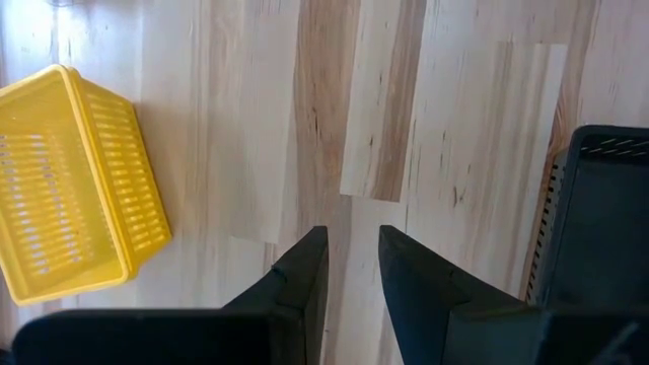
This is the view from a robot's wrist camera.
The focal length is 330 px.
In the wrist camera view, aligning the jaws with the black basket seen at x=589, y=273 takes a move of 16.0 cm to the right and 7.0 cm down.
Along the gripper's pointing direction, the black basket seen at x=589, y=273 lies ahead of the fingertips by 8.3 cm.
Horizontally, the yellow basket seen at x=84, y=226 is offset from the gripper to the left.
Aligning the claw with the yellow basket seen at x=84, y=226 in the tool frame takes 23.1 cm to the left and 8.0 cm down.
